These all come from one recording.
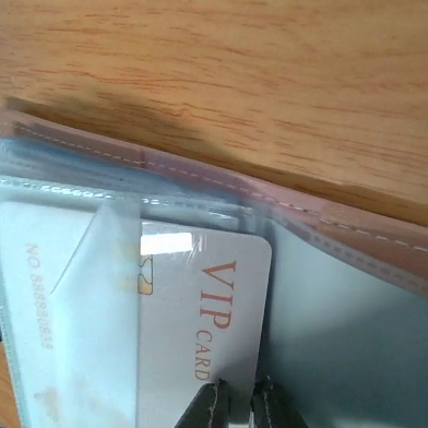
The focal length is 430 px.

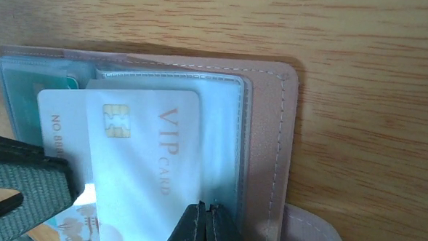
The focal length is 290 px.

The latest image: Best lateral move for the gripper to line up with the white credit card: left.
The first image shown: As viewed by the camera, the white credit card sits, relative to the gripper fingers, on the left.
